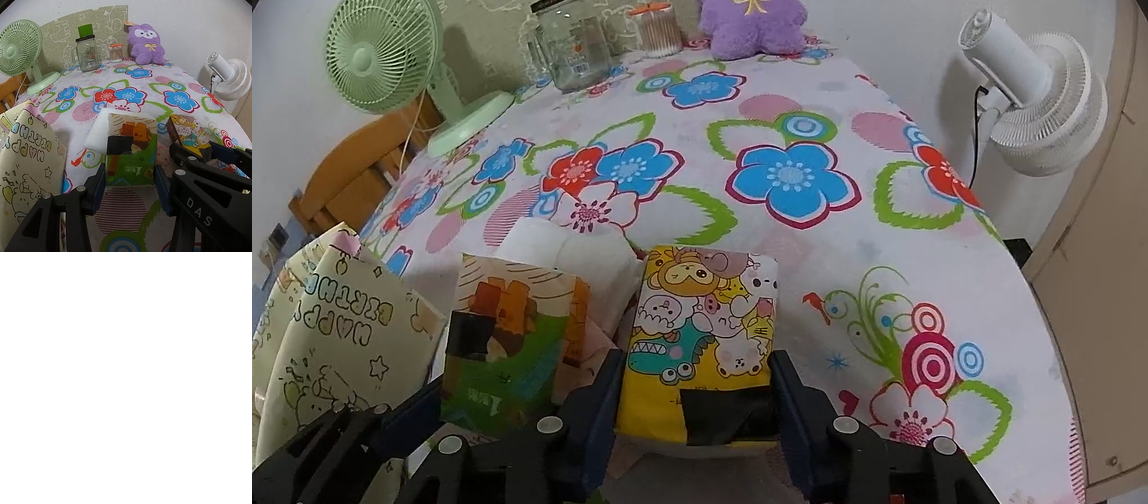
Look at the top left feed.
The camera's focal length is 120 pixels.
**What is the true 3D distance from the purple plush toy at <147, 44> to the spot at pixel <65, 65>?**
38.9 cm.

**How far into the scene is the spot at pixel <65, 65>, counting from the camera?**
47.6 cm.

**Compare the flowered tablecloth at <167, 85> with the white soft pack at <97, 134>: which one is closer to the camera?**
The white soft pack.

**Estimate the distance between the camera and the purple plush toy at <147, 44>.**
36.8 cm.

**Estimate depth: the green tissue pack at <131, 153>.**
10.7 cm.

**Out of the spot at pixel <172, 54> and the cotton-swab tub at <116, 53>, which is closer in?**
The cotton-swab tub at <116, 53>.

